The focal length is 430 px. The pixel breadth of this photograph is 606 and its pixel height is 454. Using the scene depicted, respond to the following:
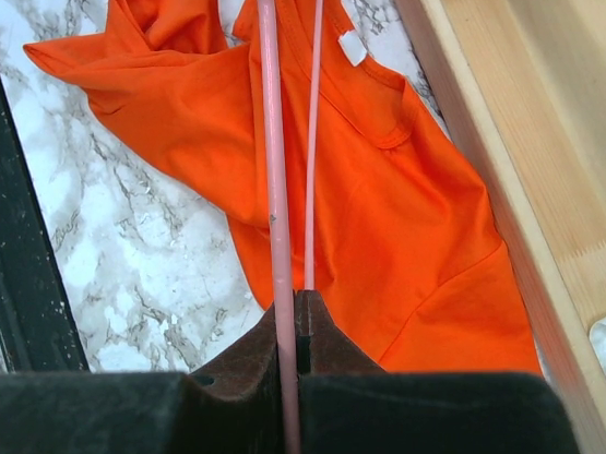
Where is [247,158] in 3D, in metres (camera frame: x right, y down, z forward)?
(-0.045, -0.055, 0.350)

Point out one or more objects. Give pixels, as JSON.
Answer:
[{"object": "hanger", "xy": [269, 143]}]

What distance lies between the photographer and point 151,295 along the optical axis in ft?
1.240

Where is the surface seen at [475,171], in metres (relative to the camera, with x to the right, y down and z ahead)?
(0.138, -0.044, 0.339)

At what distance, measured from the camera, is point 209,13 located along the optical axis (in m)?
0.374

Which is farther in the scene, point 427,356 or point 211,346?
point 211,346

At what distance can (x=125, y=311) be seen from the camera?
37.7cm

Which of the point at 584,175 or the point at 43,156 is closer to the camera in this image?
the point at 584,175

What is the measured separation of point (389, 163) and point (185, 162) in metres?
0.168

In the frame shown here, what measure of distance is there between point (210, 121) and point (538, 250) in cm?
27.2

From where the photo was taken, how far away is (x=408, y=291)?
0.345 m

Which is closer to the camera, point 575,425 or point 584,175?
point 575,425

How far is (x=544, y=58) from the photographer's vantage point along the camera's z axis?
0.390m

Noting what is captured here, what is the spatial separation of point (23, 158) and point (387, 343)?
1.211 feet

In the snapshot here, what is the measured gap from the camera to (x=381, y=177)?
34.4 centimetres

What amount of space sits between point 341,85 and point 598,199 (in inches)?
9.63

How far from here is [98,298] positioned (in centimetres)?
38.0

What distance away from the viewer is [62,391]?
34 mm
